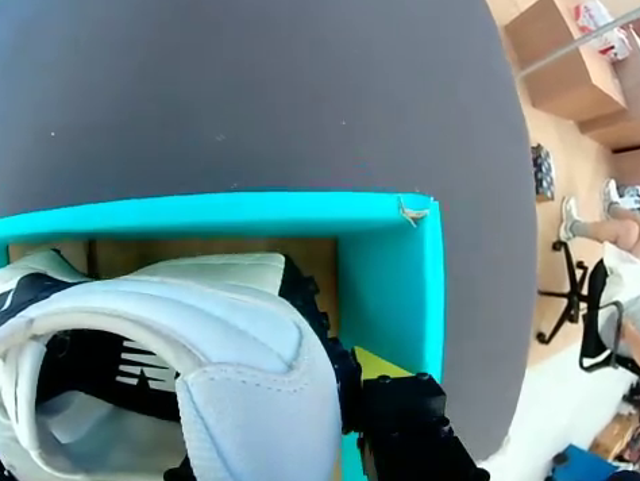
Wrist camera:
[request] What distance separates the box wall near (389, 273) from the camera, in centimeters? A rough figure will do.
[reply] 11
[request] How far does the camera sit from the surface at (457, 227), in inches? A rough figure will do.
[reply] 9
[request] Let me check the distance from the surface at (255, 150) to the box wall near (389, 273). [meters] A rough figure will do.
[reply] 0.15
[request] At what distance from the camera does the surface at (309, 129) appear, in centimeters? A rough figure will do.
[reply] 22
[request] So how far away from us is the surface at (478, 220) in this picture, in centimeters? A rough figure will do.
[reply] 24
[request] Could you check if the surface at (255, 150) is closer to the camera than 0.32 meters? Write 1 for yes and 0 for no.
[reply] 1
